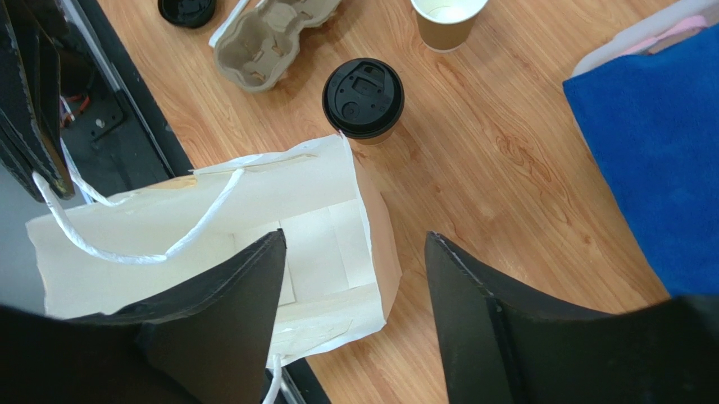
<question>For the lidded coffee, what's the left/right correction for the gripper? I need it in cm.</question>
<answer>0.9 centimeters right.</answer>
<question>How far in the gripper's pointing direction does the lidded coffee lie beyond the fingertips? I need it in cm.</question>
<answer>Approx. 24.3 centimeters.</answer>
